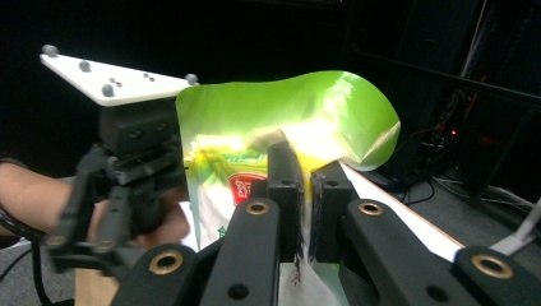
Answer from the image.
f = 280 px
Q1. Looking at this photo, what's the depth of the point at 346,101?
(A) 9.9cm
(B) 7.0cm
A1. (A) 9.9cm

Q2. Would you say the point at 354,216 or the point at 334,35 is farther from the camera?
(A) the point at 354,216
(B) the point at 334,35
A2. (B) the point at 334,35

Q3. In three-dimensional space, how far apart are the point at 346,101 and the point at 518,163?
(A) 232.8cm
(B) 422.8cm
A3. (A) 232.8cm

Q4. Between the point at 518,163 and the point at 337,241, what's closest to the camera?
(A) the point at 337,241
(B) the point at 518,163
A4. (A) the point at 337,241

